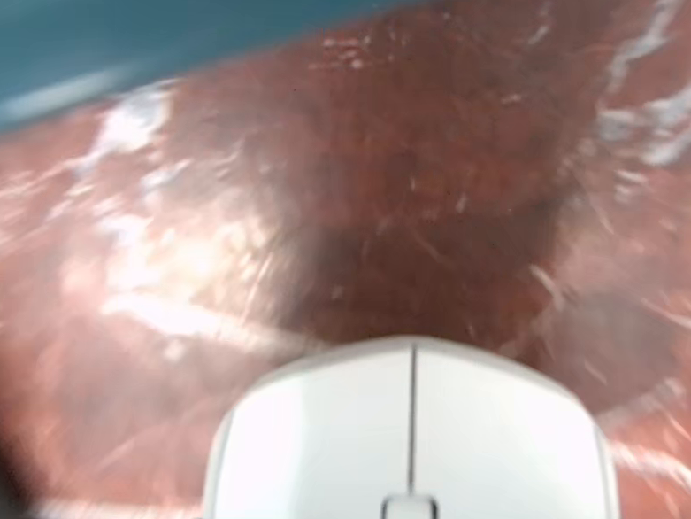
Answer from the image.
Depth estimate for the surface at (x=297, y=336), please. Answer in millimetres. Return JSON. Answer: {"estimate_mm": 115}
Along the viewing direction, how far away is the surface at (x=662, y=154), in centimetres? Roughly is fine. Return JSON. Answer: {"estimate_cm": 9}
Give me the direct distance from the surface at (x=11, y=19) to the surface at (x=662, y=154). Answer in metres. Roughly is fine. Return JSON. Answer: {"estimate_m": 0.10}
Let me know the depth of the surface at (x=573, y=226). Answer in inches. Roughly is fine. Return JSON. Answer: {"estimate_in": 4}
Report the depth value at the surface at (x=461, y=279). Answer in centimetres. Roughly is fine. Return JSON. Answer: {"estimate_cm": 11}
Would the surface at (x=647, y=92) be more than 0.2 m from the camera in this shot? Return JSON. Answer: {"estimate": false}
